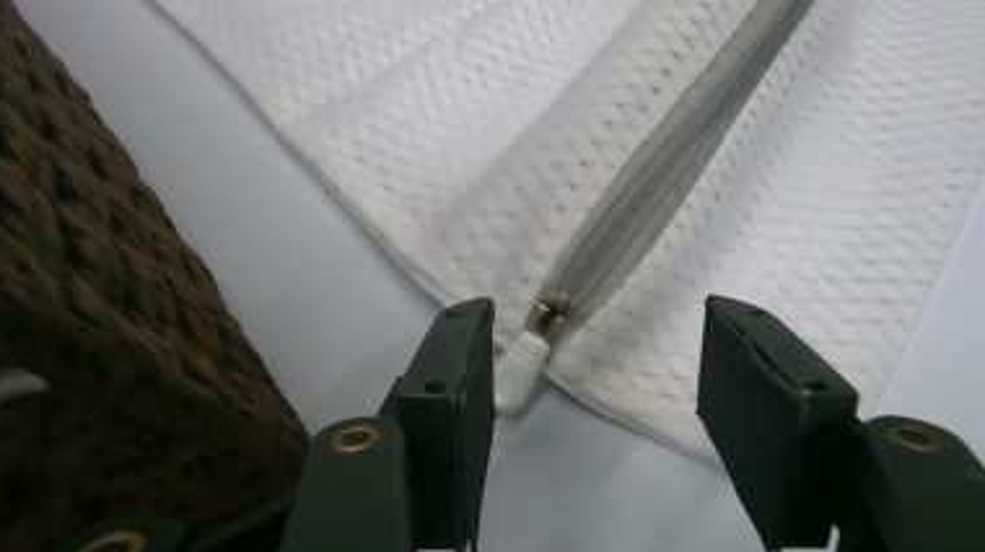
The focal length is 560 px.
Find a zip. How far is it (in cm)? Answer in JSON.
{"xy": [646, 190], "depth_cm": 14.6}
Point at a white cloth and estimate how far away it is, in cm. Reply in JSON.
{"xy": [465, 110], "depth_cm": 17.7}
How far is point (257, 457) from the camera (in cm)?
10.6
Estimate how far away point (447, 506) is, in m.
0.073
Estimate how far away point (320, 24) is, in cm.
19.8
